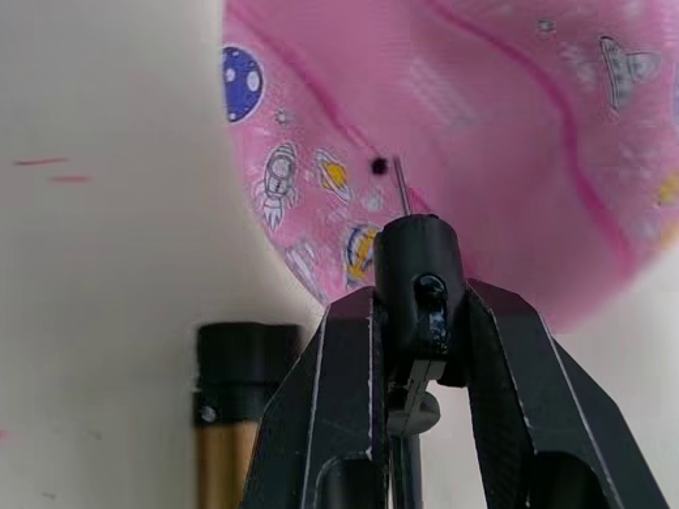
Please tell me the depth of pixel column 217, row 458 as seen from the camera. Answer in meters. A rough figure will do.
0.19 meters
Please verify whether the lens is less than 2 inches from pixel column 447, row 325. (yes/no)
No
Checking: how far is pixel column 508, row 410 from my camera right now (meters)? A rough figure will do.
0.06 meters
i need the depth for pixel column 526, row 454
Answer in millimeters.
58 millimeters
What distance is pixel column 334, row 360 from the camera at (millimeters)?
71 millimeters
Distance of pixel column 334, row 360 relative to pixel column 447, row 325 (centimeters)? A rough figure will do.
2 centimeters
